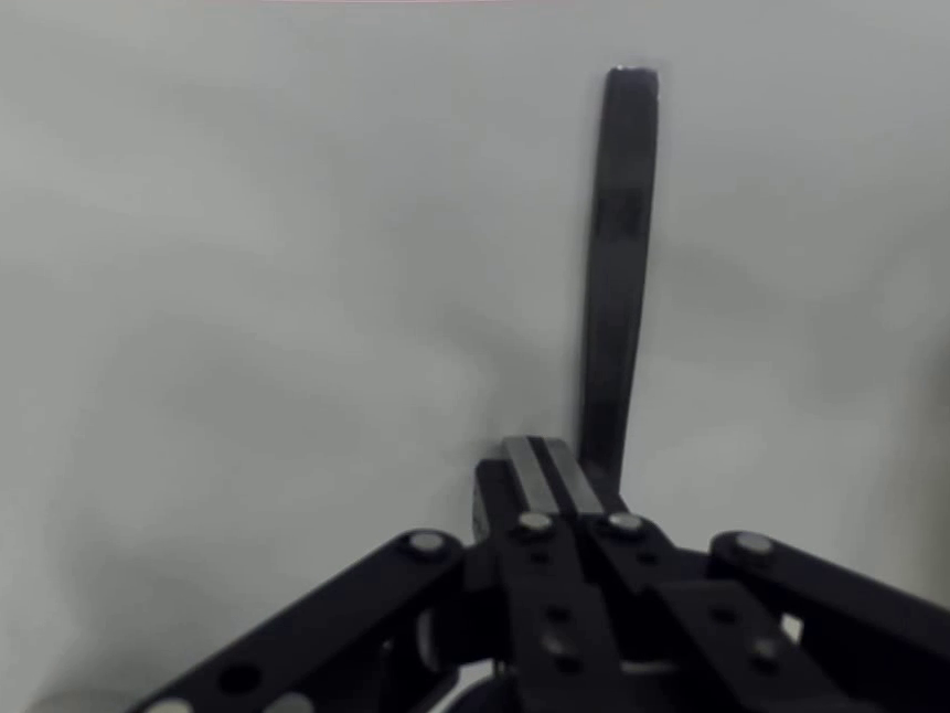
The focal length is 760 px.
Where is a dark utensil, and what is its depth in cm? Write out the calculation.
Pixel: (619, 265)
Opposite edges: (585, 273), (644, 278)
Apparent size = √((644 − 585)² + (278 − 273)²) = 59 px
Real size ≈ 1.2 cm
Distance from the camera = focal length × real size / apparent size = 760 × 1.2 / 59 = 15.5 cm
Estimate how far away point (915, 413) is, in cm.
16.2
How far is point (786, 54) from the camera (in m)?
0.147
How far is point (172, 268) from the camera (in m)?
0.161
